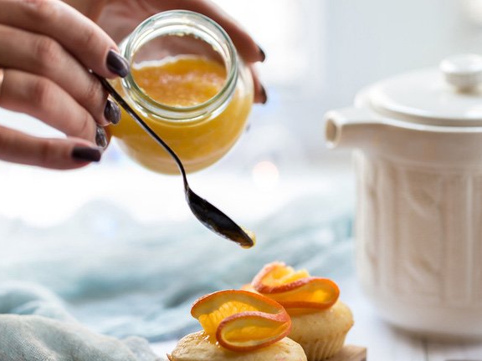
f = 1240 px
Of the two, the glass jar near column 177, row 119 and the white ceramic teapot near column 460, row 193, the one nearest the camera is the glass jar.
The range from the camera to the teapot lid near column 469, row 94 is 30.0 inches.
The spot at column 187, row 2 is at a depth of 27.9 inches.
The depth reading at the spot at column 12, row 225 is 36.2 inches.
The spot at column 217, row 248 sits 34.9 inches from the camera.
